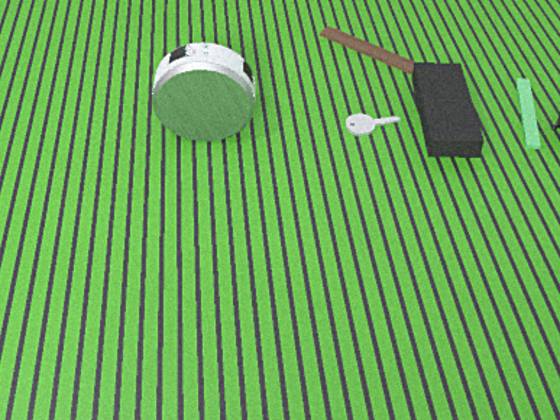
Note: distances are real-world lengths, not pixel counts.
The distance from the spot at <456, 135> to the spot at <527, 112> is 3.8 inches.
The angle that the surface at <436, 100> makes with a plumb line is 90°.
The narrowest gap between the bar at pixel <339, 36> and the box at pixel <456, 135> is 0.2 inches.
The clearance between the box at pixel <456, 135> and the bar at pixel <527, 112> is 1.7 inches.
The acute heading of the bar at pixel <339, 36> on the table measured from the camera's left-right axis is 37°.
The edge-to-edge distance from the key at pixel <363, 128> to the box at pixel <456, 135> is 0.7 inches.
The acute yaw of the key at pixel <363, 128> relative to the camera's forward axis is 59°.
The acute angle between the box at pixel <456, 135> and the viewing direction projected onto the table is 0°.
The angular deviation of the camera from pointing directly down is 42°.
